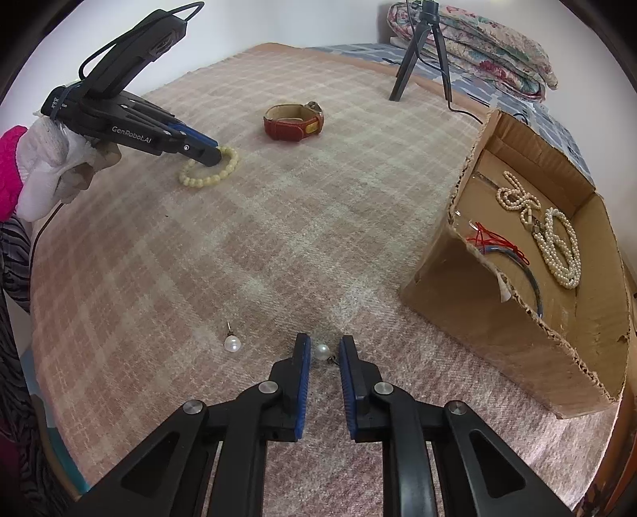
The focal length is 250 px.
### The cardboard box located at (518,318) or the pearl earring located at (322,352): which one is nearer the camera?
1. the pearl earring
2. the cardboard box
2. the cardboard box

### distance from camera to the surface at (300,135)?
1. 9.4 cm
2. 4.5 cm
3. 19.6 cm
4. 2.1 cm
3. 19.6 cm

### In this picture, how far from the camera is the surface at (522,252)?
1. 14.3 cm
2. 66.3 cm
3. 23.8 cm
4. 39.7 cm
1. 14.3 cm

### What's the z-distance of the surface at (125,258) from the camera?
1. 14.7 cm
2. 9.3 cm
1. 14.7 cm

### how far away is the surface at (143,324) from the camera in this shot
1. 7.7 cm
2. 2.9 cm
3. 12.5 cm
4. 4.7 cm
3. 12.5 cm

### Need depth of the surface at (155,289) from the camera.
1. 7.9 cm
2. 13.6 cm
2. 13.6 cm

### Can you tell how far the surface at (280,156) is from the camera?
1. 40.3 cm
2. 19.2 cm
2. 19.2 cm

